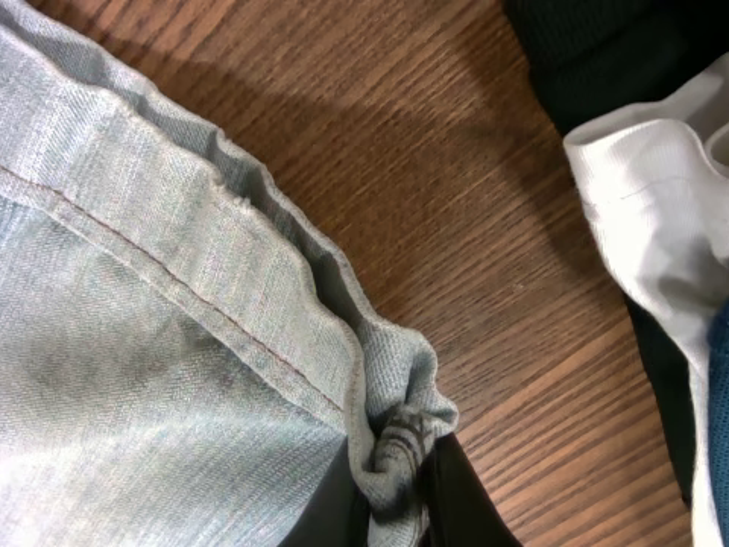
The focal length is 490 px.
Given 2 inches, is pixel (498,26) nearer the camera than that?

Nope.

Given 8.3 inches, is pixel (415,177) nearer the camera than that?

Yep.

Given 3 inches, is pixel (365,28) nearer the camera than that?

Nope.

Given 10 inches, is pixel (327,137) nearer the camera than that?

Yep.

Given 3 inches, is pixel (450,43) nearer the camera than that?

Nope.

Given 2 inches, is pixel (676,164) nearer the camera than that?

Nope.

